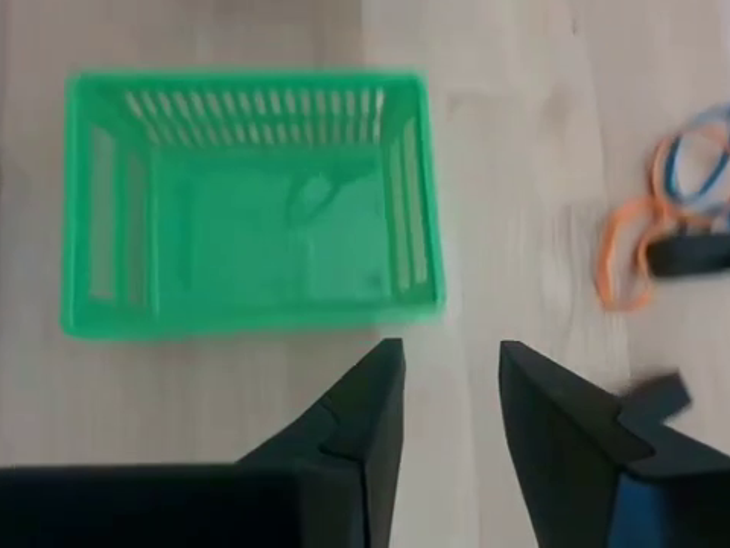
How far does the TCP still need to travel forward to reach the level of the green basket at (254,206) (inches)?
6.3
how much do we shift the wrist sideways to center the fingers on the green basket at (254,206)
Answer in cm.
9.1 to the left
